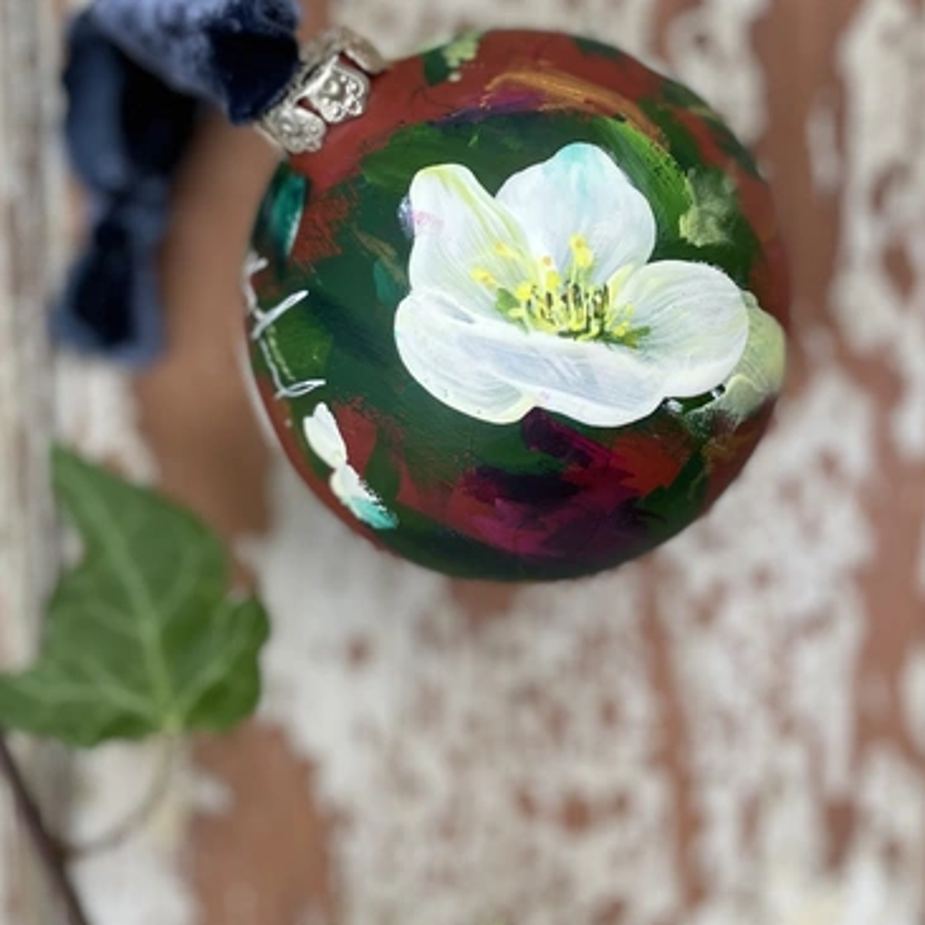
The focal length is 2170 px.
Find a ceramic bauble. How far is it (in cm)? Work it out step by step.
Location: (511, 299)
Endpoints: (319, 46), (688, 521)
Apparent size = sqrt((688 - 319)^2 + (521 - 46)^2) = 601 px
Physical size: about 6.8 cm
Distance = focal length * physical size / apparent size = 2170 * 6.8 / 601 = 24.6 cm
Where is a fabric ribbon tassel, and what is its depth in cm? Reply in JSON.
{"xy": [150, 135], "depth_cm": 30.8}
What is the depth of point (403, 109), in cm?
25.4
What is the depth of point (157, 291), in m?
0.320
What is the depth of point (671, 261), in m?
0.243
